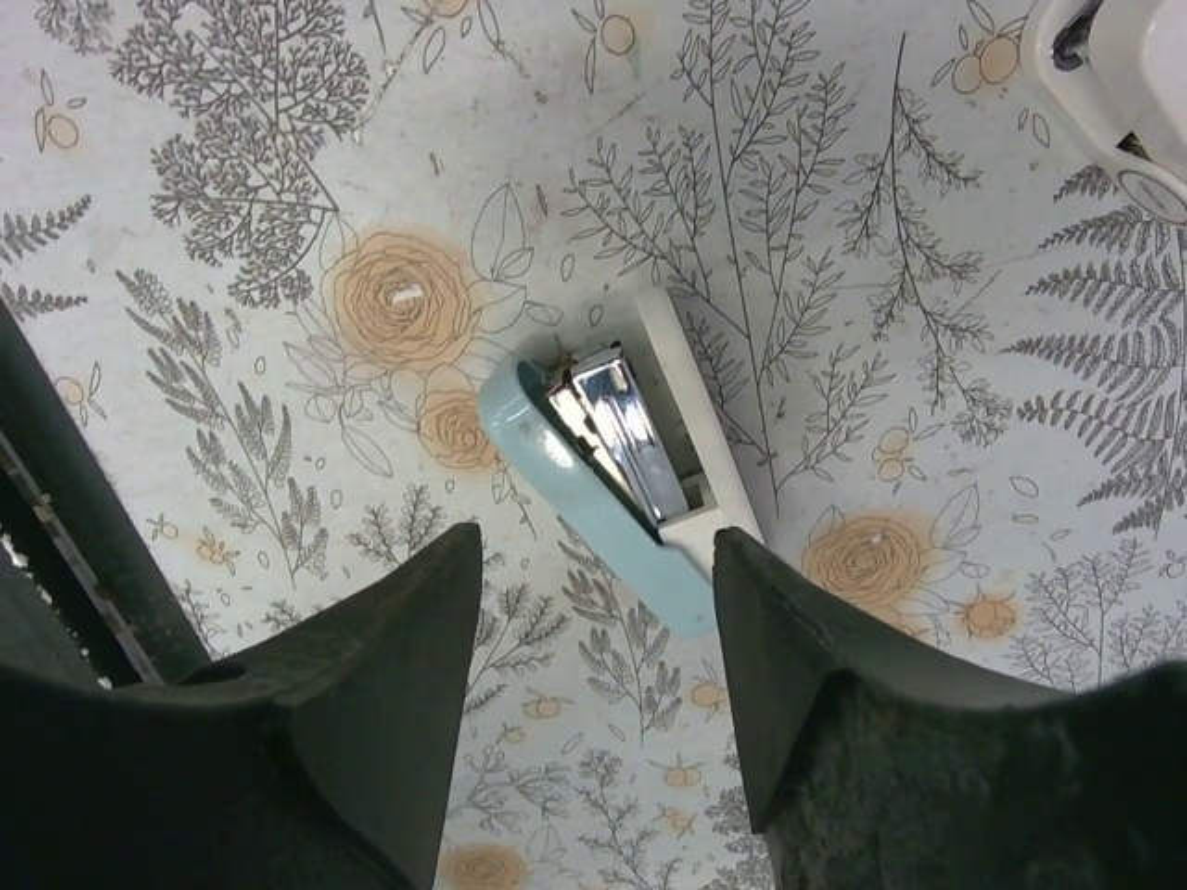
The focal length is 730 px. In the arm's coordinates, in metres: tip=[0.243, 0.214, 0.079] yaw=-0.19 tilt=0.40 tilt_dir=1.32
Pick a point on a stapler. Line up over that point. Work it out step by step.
Stapler: at (612, 431)
Spot straight below the gripper: (593, 431)
Offset right in the image ≈ 0.005 m
Offset up in the image ≈ 0.000 m
Image right, in the arm's axes = (cos(yaw), sin(yaw)) = (cos(-0.19), sin(-0.19)) = (0.982, -0.189)
Image up, in the arm's axes = (-sin(yaw), cos(yaw)) = (0.189, 0.982)
Move = offset right · image right + offset up · image up = 0.005 · (0.982, -0.189) + 0.000 · (0.189, 0.982) = (0.005, -0.001) m
Target = tip + move = (0.243, 0.214) + (0.005, -0.001) = (0.248, 0.213) m
Distance to move = √(0.005² + (-0.001)²) = 0.005 m
Lined up to begin with (within 0.02 m)? 0.005 < 0.02, so yes
